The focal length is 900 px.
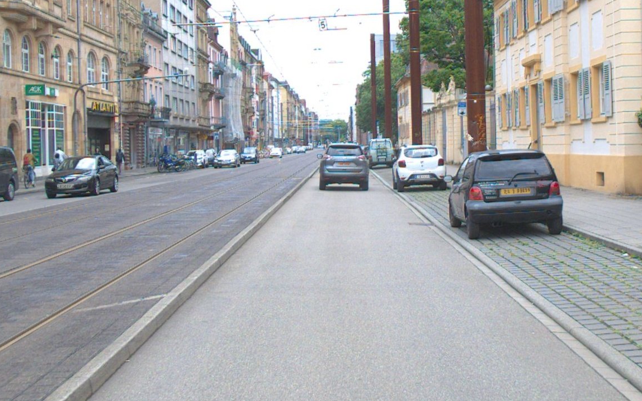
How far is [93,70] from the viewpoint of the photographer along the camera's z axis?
202ft

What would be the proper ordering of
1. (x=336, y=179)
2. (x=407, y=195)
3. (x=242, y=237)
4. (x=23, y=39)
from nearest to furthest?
(x=242, y=237)
(x=407, y=195)
(x=336, y=179)
(x=23, y=39)

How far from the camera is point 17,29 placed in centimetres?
4683

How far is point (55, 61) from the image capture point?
176 feet

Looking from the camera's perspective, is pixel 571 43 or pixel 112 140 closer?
pixel 571 43

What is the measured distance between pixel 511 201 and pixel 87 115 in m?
48.3

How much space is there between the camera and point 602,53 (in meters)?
22.9

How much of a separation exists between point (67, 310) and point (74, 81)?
168 ft

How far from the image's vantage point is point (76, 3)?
2260 inches

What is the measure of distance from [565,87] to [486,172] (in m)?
12.8

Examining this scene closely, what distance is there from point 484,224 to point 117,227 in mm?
6830

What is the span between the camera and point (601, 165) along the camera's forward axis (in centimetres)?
2340

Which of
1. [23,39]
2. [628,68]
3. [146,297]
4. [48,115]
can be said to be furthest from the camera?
[48,115]

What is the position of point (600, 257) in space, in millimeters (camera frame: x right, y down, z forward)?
(3629, 706, 11657)

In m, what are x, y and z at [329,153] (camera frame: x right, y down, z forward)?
(0.32, -1.60, 32.34)

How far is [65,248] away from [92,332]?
6.80 m

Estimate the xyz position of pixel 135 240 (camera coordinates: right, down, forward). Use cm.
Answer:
(-293, 60, 1444)

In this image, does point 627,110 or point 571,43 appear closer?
point 627,110

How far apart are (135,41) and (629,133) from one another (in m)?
56.8

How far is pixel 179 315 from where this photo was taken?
27.5 ft

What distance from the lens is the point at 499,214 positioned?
1466cm

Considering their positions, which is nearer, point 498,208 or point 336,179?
point 498,208

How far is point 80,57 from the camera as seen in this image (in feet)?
189
